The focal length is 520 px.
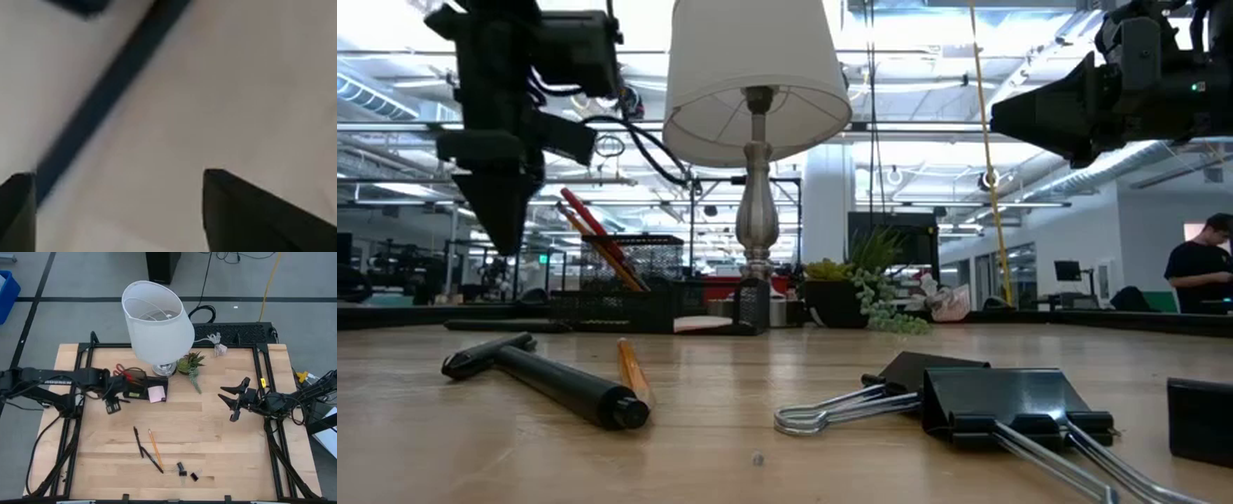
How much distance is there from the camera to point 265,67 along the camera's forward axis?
0.176 m

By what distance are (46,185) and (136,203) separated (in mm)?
32

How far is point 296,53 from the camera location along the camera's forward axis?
0.574 feet

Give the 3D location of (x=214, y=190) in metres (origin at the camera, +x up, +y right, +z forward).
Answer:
(-0.012, 0.008, 0.101)

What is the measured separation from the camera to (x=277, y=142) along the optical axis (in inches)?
7.18

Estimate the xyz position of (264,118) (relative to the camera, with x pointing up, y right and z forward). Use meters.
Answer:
(0.003, 0.030, 0.180)

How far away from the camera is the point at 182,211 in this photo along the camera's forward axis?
0.614ft

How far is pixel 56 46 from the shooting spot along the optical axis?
0.557 ft

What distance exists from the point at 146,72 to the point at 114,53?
0.012 m

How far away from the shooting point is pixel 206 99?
0.177 m

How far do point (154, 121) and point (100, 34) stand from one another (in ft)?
0.115

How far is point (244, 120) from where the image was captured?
0.180 m

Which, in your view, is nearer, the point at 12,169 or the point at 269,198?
the point at 269,198

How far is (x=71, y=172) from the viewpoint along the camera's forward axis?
0.181 metres

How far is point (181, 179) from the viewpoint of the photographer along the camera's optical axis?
18.4 cm

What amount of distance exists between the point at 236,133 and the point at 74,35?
2.50 inches

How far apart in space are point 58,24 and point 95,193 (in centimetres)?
6.1

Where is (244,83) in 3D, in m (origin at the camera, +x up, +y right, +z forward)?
(0.014, 0.024, 0.177)

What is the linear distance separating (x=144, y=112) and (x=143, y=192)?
0.029 metres
